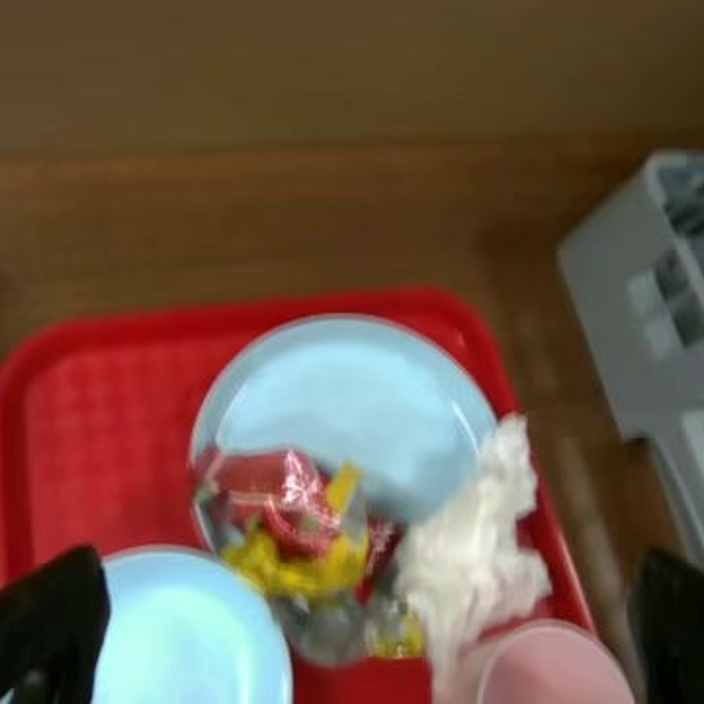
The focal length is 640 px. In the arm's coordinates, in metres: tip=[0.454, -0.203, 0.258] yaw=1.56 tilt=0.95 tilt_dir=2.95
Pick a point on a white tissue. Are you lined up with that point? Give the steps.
White tissue: pixel (472, 583)
Spot straight below the gripper: (244, 646)
Error right in the image ≈ 0.110 m
Error up in the image ≈ 0.031 m
Image right, in the arm's axes = (cos(yaw), sin(yaw)) = (cos(1.56), sin(1.56)) = (0.011, 1.000)
Image up, in the arm's axes = (-sin(yaw), cos(yaw)) = (-1.000, 0.011)
Move = error right × image right + error up × image up = 0.110 × (0.011, 1.000) + 0.031 × (-1.000, 0.011) = (-0.030, 0.110) m
Goal = tip + move = (0.454, -0.203) + (-0.030, 0.110) = (0.424, -0.093) m
Length of the move = √((-0.030)² + 0.110²) = 0.114 m
Lined up (within 0.02 m)? 0.114 ≥ 0.02, so no
